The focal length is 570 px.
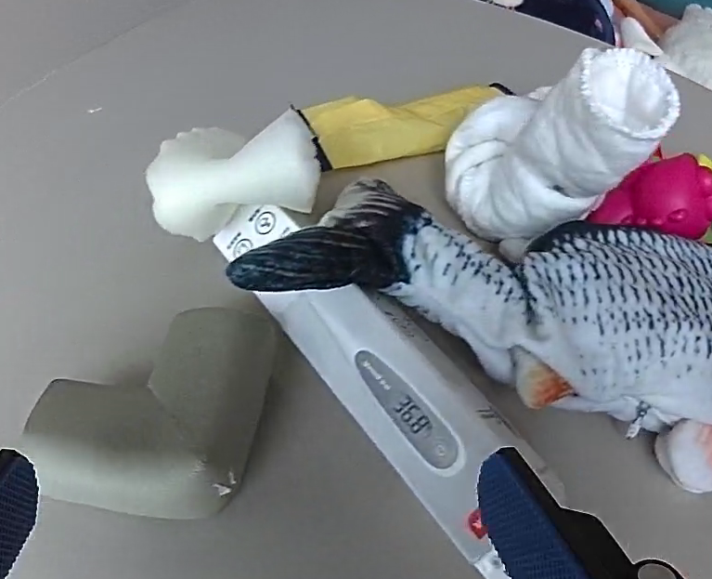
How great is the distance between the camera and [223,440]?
13.7cm

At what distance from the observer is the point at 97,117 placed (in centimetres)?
29.0

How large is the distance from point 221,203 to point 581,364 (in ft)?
0.381

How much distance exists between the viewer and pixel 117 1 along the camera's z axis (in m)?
0.356

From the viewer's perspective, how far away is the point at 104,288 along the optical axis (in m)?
0.205

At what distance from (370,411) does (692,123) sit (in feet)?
1.210

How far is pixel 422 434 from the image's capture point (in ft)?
0.491

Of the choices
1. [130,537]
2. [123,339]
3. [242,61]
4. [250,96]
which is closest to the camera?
[130,537]

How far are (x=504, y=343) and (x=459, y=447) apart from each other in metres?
0.038

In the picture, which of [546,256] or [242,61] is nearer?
[546,256]

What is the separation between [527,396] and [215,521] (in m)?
0.097

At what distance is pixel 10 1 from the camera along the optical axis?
0.890 feet

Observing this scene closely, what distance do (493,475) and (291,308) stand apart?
0.091 metres

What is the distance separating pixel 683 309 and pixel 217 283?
166 mm

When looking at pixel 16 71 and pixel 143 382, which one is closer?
pixel 143 382

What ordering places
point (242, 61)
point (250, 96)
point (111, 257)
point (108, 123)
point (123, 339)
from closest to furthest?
point (123, 339), point (111, 257), point (108, 123), point (250, 96), point (242, 61)

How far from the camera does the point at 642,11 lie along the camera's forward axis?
1396 millimetres

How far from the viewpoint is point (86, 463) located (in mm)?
127

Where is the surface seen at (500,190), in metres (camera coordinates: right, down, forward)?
(0.058, -0.039, 0.220)

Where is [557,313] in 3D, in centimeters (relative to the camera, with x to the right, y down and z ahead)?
(6.2, 0.7, 16.8)

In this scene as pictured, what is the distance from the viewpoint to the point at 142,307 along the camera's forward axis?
20.0cm

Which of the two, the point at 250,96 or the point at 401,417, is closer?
the point at 401,417

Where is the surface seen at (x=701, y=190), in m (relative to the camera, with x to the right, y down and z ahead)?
(0.143, -0.041, 0.201)
